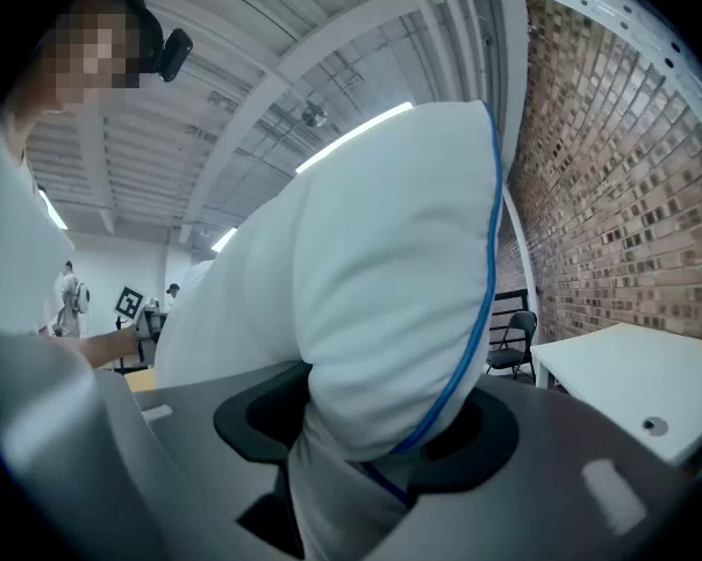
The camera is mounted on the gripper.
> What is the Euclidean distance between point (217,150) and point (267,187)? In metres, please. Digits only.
1.190
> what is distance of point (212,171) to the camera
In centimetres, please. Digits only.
144.6
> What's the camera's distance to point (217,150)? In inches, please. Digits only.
49.5
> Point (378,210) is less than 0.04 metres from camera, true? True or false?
false
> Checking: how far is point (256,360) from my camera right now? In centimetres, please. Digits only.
8.9
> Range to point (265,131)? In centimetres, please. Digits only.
149.6
